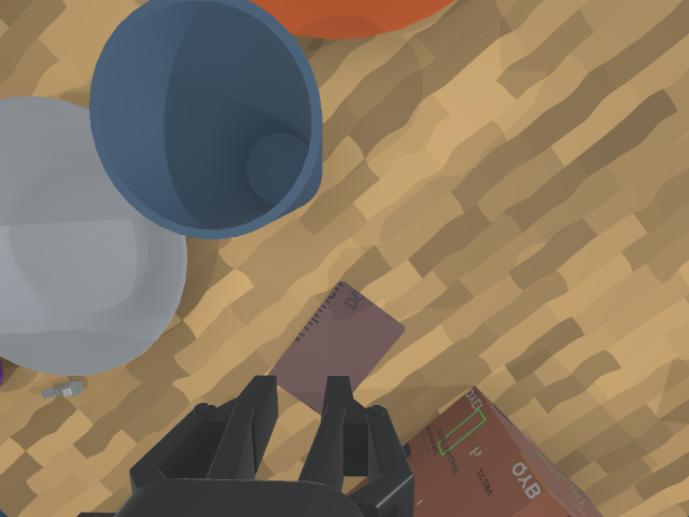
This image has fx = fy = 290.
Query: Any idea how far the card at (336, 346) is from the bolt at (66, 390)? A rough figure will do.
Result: 19 cm
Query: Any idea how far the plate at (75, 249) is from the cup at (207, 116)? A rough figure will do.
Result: 14 cm
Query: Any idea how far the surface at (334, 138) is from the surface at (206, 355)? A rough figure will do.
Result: 17 cm
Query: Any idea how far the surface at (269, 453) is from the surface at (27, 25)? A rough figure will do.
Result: 31 cm
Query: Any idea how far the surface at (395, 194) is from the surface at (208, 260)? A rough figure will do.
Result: 13 cm
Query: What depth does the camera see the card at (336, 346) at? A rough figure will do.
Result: 19 cm
